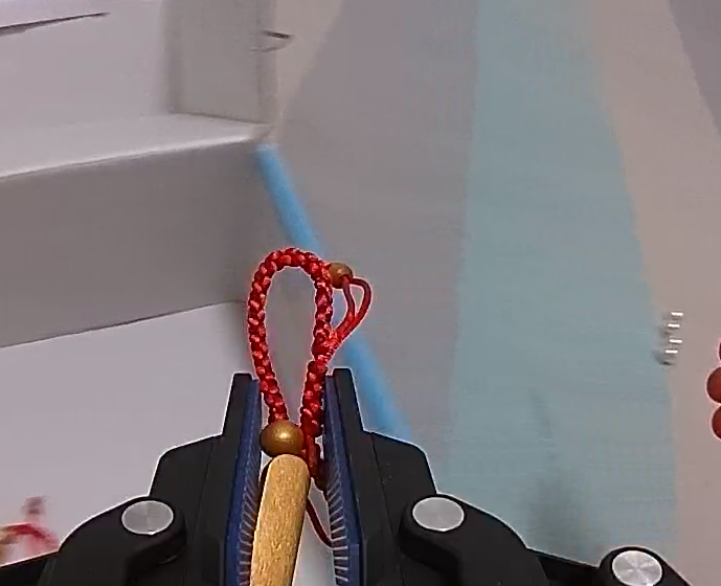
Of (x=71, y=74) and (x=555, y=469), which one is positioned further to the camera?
(x=71, y=74)

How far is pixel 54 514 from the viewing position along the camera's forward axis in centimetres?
26.5

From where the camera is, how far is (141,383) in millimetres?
315

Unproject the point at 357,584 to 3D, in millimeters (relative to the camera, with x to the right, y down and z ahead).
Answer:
(0, 36, 73)

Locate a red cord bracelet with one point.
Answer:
(294, 332)

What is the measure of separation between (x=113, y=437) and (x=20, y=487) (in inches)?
2.11

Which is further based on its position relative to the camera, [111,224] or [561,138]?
[561,138]

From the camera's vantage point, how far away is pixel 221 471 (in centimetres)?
9.1

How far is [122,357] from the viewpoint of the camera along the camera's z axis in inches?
12.63

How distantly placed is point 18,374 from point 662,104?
62.1 cm

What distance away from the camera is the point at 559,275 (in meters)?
0.427

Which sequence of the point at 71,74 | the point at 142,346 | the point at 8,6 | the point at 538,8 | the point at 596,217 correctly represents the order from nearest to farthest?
the point at 142,346
the point at 8,6
the point at 71,74
the point at 596,217
the point at 538,8

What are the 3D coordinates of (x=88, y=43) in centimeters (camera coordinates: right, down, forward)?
(-19.9, -18.4, 41.8)

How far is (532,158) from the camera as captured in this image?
504 millimetres

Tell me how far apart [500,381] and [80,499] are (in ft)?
0.770

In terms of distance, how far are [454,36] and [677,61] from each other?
0.294 meters

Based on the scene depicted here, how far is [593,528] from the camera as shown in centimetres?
31.6

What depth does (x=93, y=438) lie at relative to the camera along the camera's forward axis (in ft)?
0.957
